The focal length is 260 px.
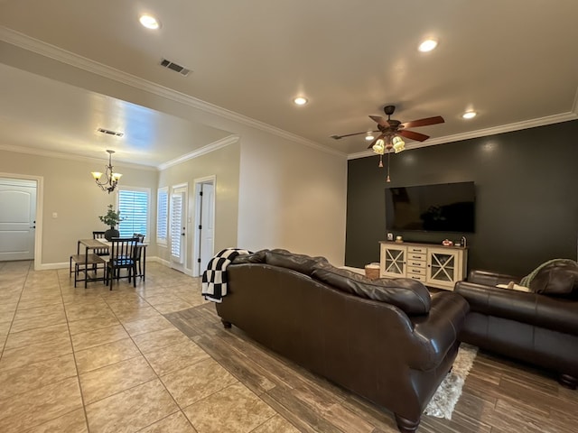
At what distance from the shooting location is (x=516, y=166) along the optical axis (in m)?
4.34

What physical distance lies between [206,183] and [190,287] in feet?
7.08

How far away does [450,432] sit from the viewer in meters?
1.63

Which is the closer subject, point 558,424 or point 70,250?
point 558,424

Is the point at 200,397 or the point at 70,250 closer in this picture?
the point at 200,397

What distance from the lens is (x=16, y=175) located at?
567 cm

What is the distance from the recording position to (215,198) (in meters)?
4.95

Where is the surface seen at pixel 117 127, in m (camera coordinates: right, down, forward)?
(-2.75, -1.43, 4.25)

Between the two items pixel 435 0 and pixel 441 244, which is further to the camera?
pixel 441 244

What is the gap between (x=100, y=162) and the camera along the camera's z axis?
669cm

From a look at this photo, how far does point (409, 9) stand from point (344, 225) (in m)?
4.84

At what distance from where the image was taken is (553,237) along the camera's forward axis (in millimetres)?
3998

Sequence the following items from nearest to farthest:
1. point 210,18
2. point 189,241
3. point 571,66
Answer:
point 210,18, point 571,66, point 189,241

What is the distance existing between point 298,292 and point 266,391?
0.76m

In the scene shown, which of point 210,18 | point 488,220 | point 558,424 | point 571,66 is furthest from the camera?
point 488,220

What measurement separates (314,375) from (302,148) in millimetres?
4203

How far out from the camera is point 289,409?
1798 mm

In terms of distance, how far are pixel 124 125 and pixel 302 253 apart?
383 cm

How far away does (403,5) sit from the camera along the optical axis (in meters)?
2.02

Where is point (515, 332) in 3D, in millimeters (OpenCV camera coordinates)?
(1949, 1000, 2277)

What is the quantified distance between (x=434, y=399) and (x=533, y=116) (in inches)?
173

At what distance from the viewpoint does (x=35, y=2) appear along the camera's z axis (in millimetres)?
2051

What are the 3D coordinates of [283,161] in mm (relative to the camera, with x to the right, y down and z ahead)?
(-112, -1040, 5031)
